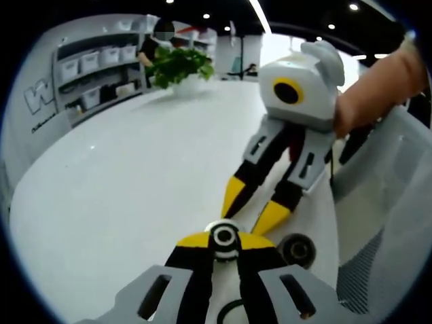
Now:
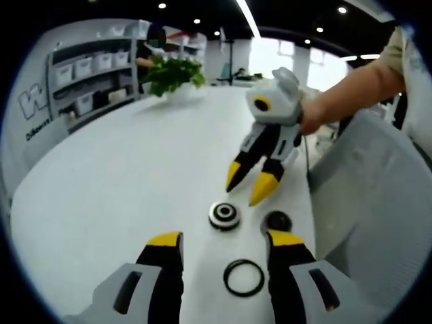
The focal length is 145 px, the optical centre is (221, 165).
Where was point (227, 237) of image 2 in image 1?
[226, 268]
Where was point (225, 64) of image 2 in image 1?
[236, 59]
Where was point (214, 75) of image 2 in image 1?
[225, 70]
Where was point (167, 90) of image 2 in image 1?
[172, 82]
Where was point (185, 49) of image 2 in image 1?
[195, 44]
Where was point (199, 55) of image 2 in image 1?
[209, 50]
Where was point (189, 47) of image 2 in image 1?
[199, 42]
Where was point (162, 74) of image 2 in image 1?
[167, 64]
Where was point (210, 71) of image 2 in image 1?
[221, 66]
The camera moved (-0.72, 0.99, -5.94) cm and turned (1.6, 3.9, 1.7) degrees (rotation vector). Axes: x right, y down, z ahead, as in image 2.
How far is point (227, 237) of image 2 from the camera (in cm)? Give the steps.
In image 1: (226, 268)
Lens distortion: too large to triangulate
Estimated depth: about 17.0 cm
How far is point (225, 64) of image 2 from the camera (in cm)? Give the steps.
In image 1: (236, 59)
Lens distortion: too large to triangulate
Estimated depth: about 164.5 cm
